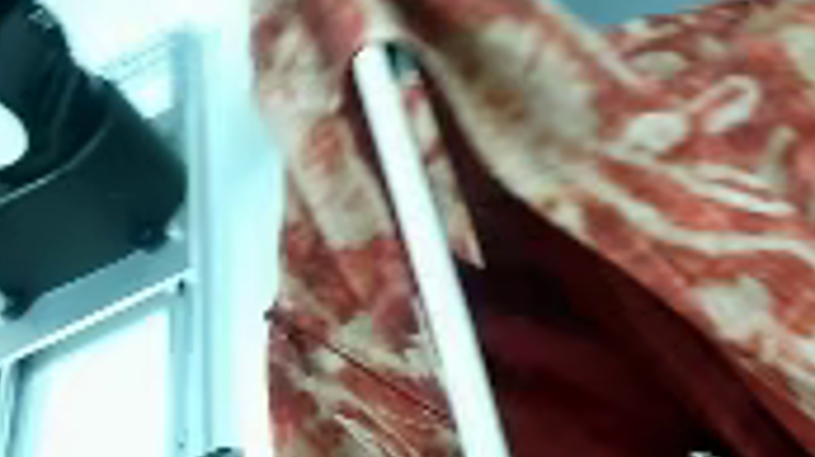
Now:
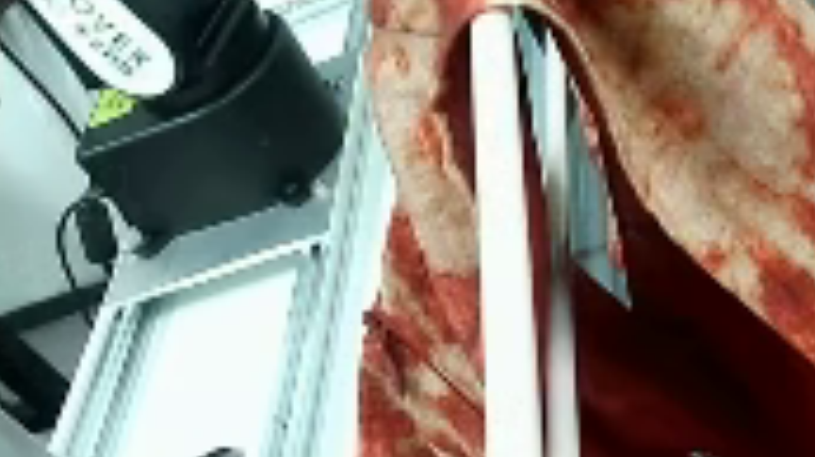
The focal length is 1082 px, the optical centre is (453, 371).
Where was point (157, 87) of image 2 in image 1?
[8, 157]
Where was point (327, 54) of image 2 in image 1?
[158, 108]
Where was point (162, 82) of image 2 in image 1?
[13, 152]
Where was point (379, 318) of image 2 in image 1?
[279, 314]
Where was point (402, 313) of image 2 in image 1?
[299, 305]
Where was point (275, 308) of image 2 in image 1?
[153, 344]
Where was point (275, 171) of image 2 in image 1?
[128, 221]
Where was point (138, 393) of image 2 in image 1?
[31, 441]
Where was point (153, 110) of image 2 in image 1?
[5, 180]
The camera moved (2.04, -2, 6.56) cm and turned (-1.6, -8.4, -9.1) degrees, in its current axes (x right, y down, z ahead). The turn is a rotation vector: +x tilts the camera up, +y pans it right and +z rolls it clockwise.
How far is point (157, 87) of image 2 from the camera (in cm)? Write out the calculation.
Same point in image 1: (8, 157)
Lens distortion: small
Corrected for the turn = (8, 157) rotated by (1.6, 8.4, 9.1) degrees = (221, 83)
Disparity in x = 221 - 157 = 64 px
Pixels from centre = 221 - 453 = -232 px
Depth = (focal length · move right - pixels from centre · move ahead) / disparity = (1082 · 2.04 - (-232) · 6.56) / 64 = (2207.28 - (-1521.92)) / 64 = 3729.2 / 64 = 58.3 cm
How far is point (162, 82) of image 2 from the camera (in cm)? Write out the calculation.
Same point in image 1: (13, 152)
Lens distortion: small
Corrected for the turn = (13, 152) rotated by (1.6, 8.4, 9.1) degrees = (226, 79)
Disparity in x = 226 - 162 = 64 px
Pixels from centre = 226 - 453 = -227 px
Depth = (focal length · move right - pixels from centre · move ahead) / disparity = (1082 · 2.04 - (-227) · 6.56) / 64 = (2207.28 - (-1489.12)) / 64 = 3696.4 / 64 = 57.8 cm
